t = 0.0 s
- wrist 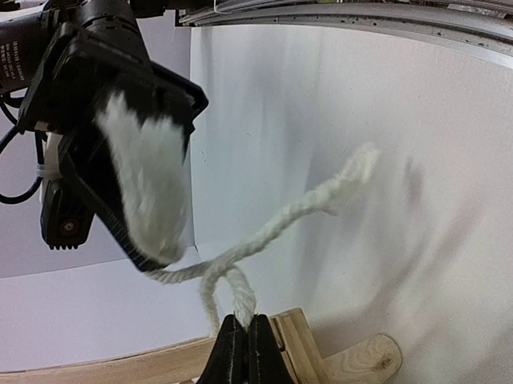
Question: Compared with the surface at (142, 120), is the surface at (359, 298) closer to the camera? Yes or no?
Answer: no

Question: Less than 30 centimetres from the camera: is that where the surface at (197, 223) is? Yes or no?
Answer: no

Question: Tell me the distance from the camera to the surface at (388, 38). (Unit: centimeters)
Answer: 14.0 centimetres

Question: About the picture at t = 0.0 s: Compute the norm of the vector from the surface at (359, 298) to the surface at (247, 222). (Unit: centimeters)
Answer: 24.6 centimetres

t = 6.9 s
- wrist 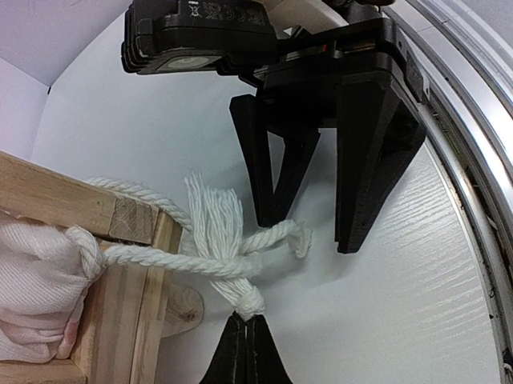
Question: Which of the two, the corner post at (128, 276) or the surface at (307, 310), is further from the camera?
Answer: the surface at (307, 310)

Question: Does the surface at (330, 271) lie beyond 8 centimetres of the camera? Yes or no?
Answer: yes

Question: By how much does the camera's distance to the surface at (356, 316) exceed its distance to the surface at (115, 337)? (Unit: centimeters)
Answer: 5.8 centimetres

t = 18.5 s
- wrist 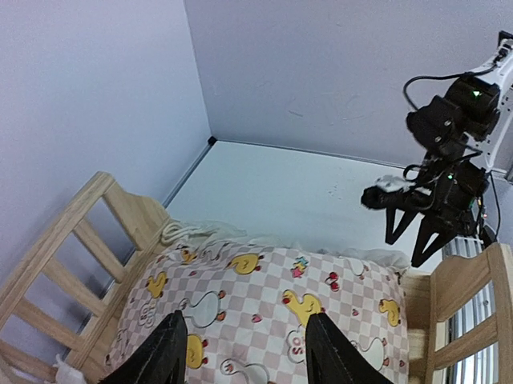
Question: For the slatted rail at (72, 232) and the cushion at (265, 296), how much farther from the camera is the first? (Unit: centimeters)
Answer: 4.9 centimetres

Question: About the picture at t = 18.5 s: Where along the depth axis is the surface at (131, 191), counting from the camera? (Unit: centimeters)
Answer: 62.4 centimetres

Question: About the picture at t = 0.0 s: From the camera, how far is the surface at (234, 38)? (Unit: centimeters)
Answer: 36.1 centimetres

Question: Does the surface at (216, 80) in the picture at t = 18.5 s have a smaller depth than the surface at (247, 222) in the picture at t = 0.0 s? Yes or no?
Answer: no

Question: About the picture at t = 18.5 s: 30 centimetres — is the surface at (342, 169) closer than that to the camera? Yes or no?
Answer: no

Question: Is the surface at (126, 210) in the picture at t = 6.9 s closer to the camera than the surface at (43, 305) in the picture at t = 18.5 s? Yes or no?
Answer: yes

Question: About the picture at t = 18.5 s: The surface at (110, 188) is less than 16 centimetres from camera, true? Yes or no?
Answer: no

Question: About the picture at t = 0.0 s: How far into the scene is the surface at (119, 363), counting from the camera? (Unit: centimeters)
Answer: 9.9 centimetres

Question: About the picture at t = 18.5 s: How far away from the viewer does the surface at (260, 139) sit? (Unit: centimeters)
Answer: 90.3 centimetres

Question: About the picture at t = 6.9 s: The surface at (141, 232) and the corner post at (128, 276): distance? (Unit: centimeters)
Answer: 2.0 centimetres

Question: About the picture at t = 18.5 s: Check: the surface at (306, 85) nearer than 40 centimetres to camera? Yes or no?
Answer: no

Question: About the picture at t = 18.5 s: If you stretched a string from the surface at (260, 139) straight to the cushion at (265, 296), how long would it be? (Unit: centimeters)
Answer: 69.2 centimetres

